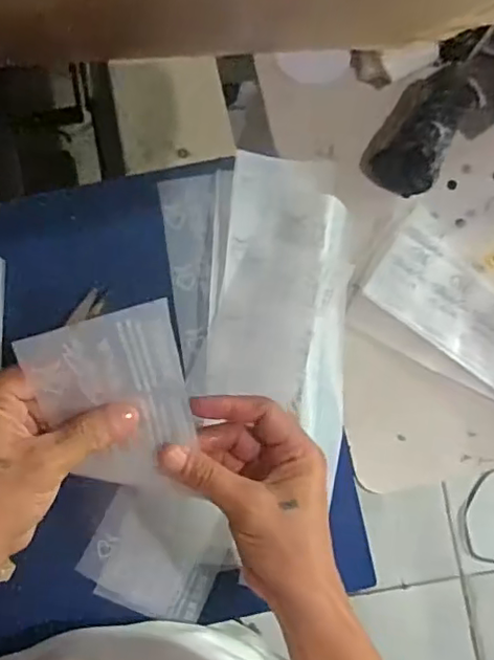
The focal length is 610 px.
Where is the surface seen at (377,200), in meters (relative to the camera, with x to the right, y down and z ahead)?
(0.132, -0.128, 0.734)

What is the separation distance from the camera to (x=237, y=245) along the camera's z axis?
54.1 cm

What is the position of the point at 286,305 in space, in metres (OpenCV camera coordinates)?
(0.028, -0.014, 0.523)

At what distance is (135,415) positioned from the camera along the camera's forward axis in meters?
0.35

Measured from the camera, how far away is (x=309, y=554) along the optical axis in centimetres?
34.7

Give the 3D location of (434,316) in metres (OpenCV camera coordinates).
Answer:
(0.188, -0.004, 0.688)

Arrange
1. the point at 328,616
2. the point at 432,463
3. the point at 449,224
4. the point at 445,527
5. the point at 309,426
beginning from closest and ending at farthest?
1. the point at 328,616
2. the point at 309,426
3. the point at 432,463
4. the point at 449,224
5. the point at 445,527

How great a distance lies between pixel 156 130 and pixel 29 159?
5.94 inches

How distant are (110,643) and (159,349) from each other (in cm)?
21.3

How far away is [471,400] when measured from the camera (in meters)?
0.67

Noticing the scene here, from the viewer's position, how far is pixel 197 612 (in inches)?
18.11

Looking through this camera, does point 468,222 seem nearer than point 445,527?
Yes

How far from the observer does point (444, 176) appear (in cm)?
74.9

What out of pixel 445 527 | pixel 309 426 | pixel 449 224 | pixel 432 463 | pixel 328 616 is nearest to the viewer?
pixel 328 616

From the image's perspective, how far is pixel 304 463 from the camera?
1.208 feet

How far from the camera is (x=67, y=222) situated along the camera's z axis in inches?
20.31

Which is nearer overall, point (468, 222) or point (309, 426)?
point (309, 426)

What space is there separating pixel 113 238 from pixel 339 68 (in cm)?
37.8

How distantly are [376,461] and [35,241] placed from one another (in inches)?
16.10

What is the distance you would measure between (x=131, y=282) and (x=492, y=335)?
0.40 metres

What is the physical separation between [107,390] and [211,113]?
0.45m

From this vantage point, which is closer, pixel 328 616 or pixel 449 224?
pixel 328 616

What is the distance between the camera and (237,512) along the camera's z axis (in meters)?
0.35
